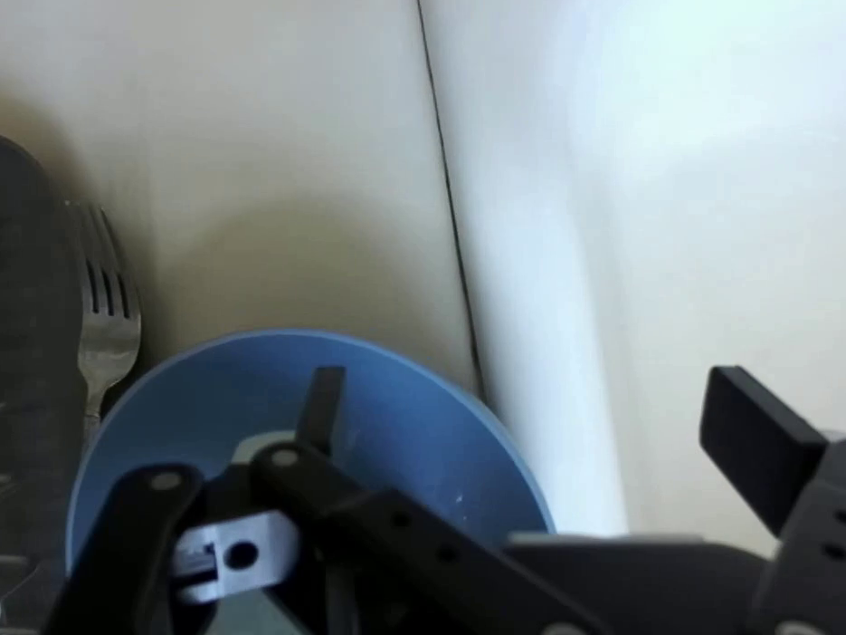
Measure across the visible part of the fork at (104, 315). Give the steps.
Actual size ≈ 2.4 cm
Endpoints: (83, 316), (140, 315)
Size in the image = √((140 − 83)² + (316 − 315)²) = 57 px
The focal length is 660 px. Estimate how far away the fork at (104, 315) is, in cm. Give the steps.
Distance = focal length × actual size / size in the image = 660 × 2.4 / 57 = 27.8 cm
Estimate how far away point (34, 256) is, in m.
0.268
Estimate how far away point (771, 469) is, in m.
0.131
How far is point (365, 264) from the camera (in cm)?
26.6
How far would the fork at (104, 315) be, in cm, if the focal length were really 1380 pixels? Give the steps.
Distance = focal length × actual size / size in the image = 1380 × 2.4 / 57 = 58.1 cm
